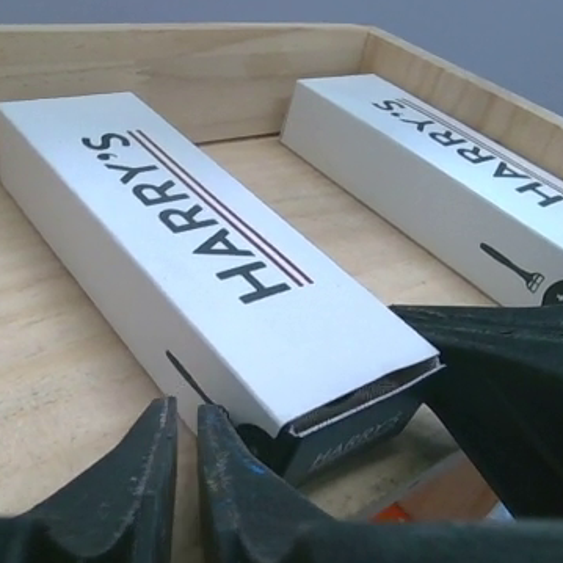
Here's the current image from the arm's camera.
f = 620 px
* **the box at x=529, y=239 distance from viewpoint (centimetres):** 22.4
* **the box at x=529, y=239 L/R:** right
